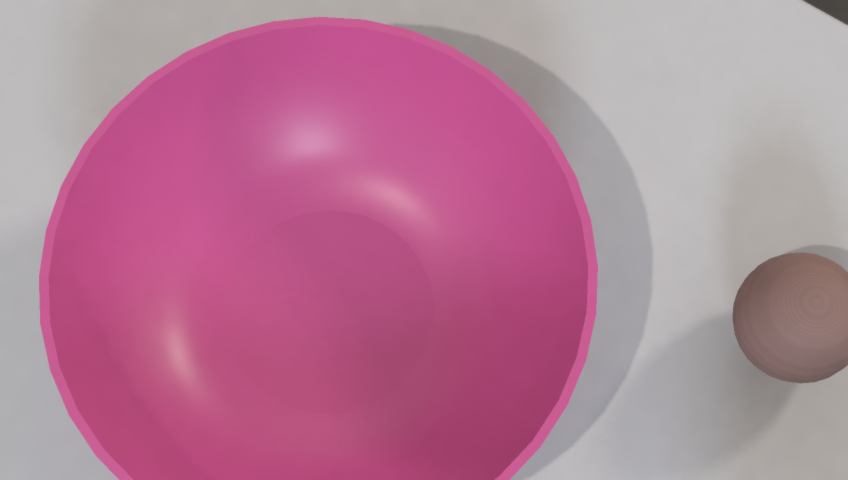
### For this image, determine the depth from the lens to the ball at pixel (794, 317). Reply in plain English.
From the lens, the ball at pixel (794, 317) is about 434 mm away.

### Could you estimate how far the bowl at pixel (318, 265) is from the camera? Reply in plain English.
The distance from the camera to the bowl at pixel (318, 265) is 478 mm.

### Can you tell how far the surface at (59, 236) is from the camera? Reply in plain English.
In camera coordinates, the surface at (59, 236) has a depth of 431 mm.

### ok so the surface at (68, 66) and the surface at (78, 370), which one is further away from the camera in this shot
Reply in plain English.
When the surface at (68, 66) and the surface at (78, 370) are compared by camera distance, the farther is the surface at (68, 66).

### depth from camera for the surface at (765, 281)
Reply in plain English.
In this image, the depth of the surface at (765, 281) is roughly 444 mm.

